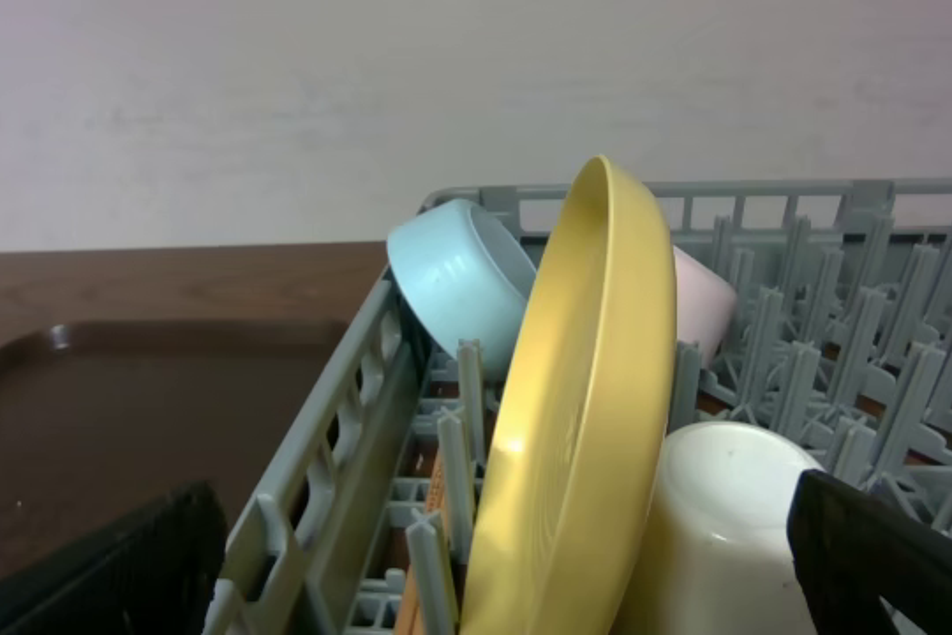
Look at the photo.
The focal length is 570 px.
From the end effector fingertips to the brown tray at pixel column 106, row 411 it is 40.2 cm.
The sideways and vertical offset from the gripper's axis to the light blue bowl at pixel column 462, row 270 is 1.9 cm left and 3.8 cm down.
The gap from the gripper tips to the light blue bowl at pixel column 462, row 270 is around 22.9 cm.
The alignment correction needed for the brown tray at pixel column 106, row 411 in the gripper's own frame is 27.0 cm left and 15.2 cm down.
